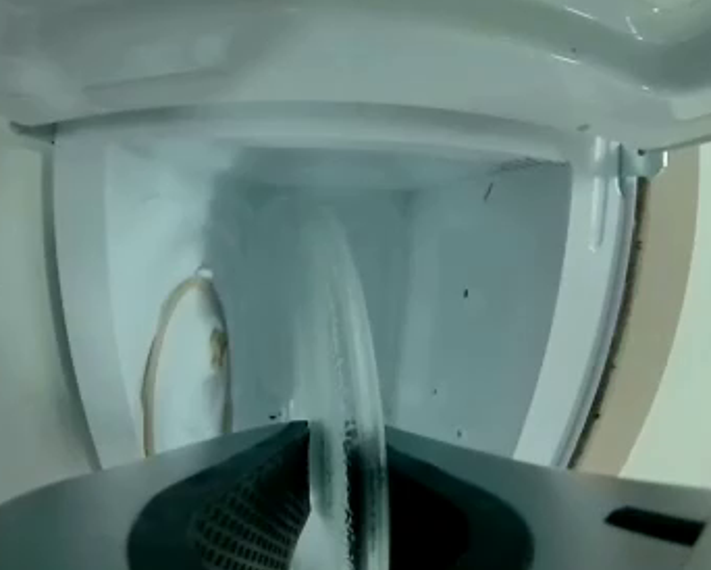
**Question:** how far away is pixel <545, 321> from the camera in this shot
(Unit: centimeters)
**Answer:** 12.4

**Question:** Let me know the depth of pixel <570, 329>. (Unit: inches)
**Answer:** 4.7

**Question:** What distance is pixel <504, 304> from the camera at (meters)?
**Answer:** 0.151

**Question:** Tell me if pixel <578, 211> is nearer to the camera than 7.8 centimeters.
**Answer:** no

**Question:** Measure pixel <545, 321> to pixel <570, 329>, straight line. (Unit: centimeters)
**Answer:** 1.1

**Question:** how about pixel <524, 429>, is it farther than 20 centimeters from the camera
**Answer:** no

